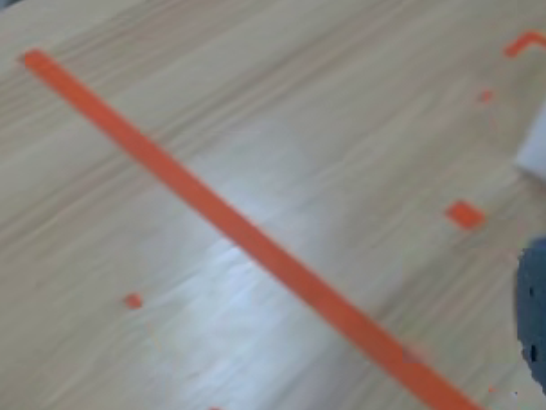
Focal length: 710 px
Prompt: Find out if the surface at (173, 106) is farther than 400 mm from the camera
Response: yes

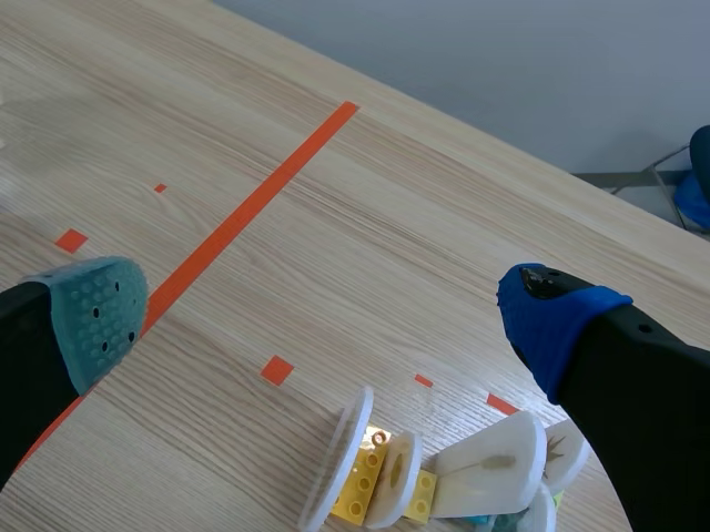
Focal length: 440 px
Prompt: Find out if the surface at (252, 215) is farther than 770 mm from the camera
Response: no

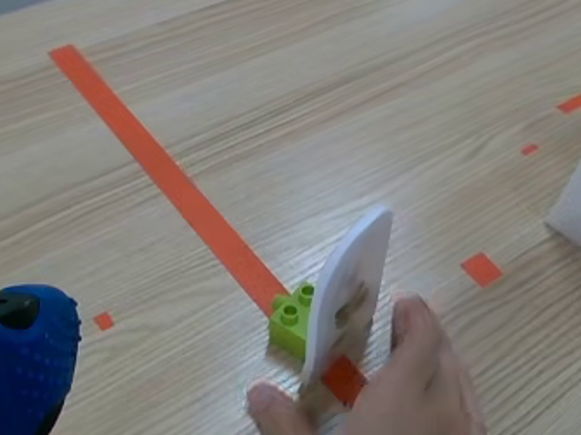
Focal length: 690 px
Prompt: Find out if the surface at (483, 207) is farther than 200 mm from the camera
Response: yes

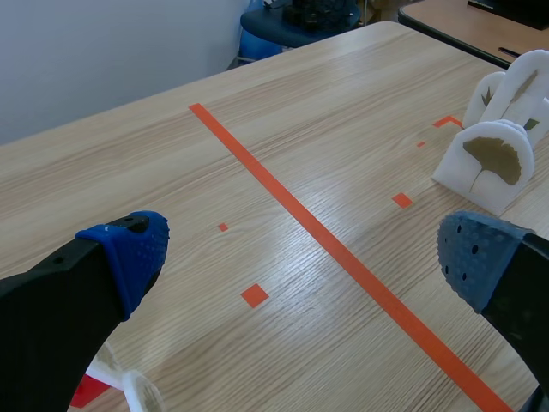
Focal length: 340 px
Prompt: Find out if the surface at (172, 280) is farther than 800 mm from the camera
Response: no

